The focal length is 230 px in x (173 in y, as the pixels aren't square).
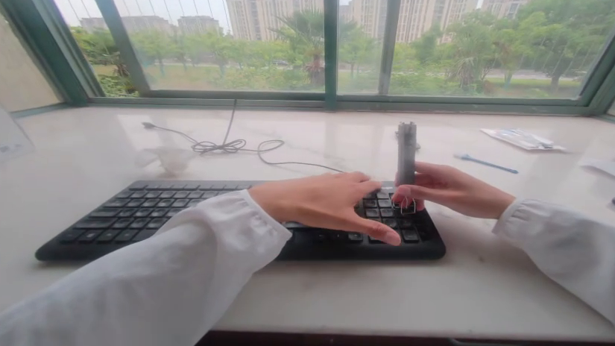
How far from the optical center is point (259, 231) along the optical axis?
0.21 m

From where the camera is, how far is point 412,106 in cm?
75.7

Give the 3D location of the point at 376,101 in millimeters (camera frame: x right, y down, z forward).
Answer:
(245, -333, 755)

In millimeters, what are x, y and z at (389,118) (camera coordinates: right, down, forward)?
(284, -248, 746)

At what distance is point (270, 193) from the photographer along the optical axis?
235mm

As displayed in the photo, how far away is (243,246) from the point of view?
0.20 metres

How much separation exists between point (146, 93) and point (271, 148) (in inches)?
29.92

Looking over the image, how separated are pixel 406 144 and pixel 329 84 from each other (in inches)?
22.62

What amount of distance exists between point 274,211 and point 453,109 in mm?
844

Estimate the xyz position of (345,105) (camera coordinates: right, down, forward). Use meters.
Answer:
(0.136, -0.319, 0.787)

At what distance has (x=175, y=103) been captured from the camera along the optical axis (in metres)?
0.89

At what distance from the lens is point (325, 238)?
28.4 cm

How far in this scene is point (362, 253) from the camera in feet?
0.88

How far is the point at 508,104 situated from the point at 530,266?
0.79 m

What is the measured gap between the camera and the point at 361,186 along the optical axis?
0.28 metres

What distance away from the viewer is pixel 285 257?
0.27 metres

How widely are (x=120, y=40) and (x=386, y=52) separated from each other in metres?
0.90
